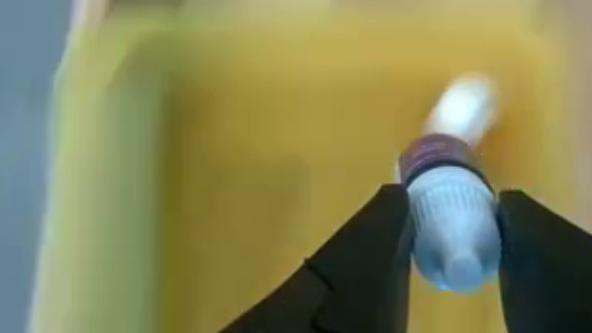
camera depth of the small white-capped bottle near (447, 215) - 3.9 inches
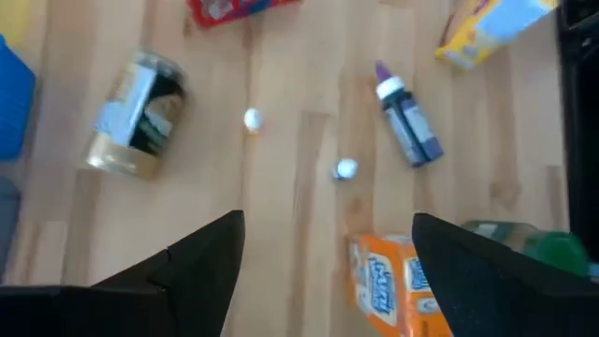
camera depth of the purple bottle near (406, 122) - 12.0 inches
